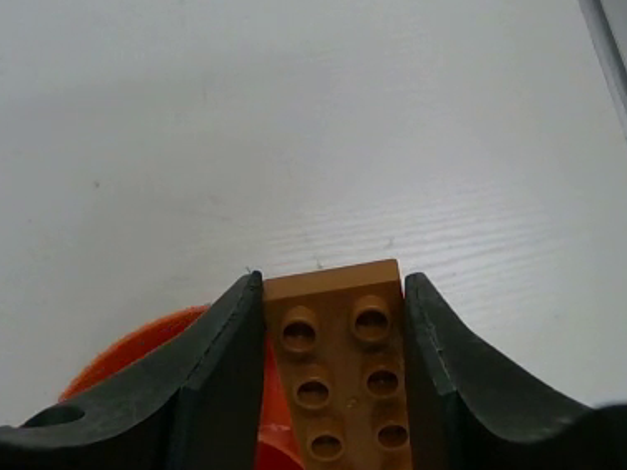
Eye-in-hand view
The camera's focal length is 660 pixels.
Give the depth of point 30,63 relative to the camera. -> About 36.9 cm
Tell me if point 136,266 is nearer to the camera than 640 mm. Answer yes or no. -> Yes
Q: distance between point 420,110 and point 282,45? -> About 8.6 cm
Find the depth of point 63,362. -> About 32.4 cm
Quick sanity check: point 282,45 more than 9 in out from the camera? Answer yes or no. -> Yes
